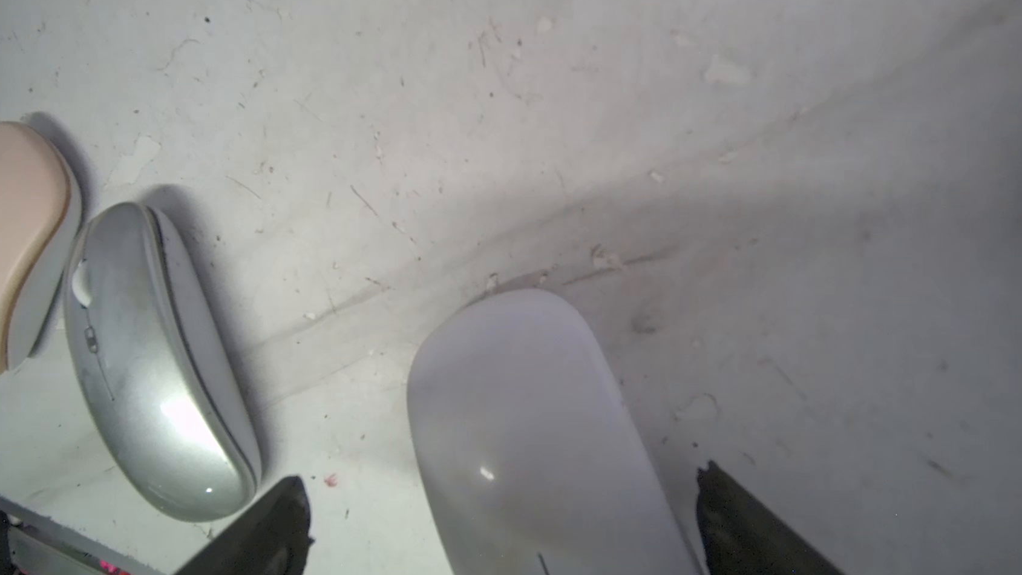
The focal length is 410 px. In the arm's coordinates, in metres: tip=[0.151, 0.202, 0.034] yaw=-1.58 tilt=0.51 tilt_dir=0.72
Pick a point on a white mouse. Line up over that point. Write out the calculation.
White mouse: at (528, 423)
Spot straight below the gripper: (501, 499)
Gap right in the picture: about 0.007 m
Gap up in the picture: about 0.018 m
Picture right, in the arm's axes = (cos(yaw), sin(yaw)) = (cos(-1.58), sin(-1.58)) = (-0.009, -1.000)
Picture up, in the arm's axes = (-sin(yaw), cos(yaw)) = (1.000, -0.009)
Move = gap right * picture right + gap up * picture up = 0.007 * (-0.009, -1.000) + 0.018 * (1.000, -0.009) = (0.018, -0.007) m
Goal = tip + move = (0.151, 0.202) + (0.018, -0.007) = (0.169, 0.195) m
Distance to move = sqrt(0.018^2 + (-0.007)^2) = 0.019 m
Lined up to begin with (within 0.02 m)? 0.019 < 0.02, so yes
